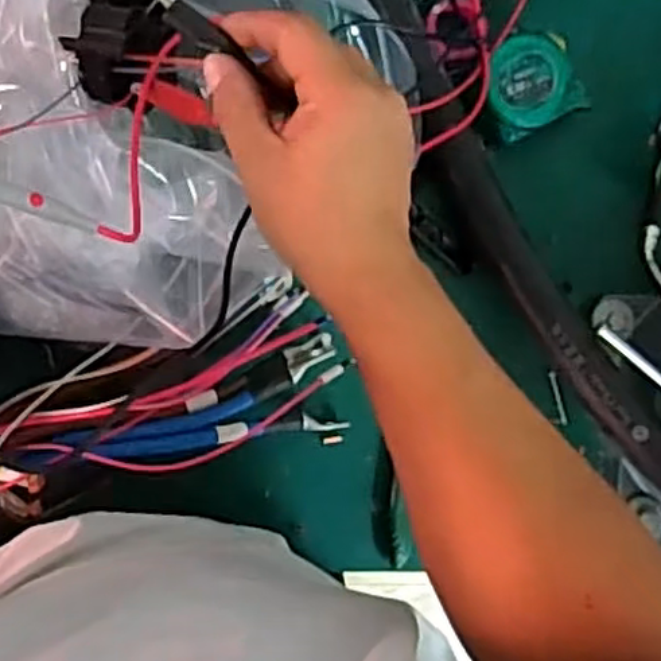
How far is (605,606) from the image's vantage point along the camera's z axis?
0.36m

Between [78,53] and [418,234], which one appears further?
[418,234]

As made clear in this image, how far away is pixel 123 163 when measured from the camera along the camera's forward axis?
420mm

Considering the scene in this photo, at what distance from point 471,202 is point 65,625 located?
0.37 metres

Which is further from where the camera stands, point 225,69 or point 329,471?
point 329,471

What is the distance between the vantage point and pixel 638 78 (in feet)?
2.19

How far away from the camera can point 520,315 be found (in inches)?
23.49

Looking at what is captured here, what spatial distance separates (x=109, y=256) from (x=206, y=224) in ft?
0.17

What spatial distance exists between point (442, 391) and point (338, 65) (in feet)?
0.46

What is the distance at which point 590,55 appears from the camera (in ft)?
2.14

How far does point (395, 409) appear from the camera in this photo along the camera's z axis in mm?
395

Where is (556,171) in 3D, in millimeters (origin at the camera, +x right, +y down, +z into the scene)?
(154, -110, 643)

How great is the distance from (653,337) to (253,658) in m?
0.39

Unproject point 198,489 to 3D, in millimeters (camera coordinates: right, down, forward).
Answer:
(-85, 102, 570)

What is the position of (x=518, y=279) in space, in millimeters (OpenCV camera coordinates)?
(119, -33, 593)

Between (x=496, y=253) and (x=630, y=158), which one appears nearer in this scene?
(x=496, y=253)

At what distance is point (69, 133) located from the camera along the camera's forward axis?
16.49 inches

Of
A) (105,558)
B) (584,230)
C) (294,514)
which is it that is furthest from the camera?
(584,230)

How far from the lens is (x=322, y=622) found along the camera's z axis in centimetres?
36.8

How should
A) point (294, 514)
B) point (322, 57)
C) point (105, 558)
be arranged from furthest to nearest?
point (294, 514) > point (105, 558) > point (322, 57)

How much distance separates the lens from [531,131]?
616mm

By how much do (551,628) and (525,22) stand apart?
0.44 meters

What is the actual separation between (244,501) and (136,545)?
0.496ft
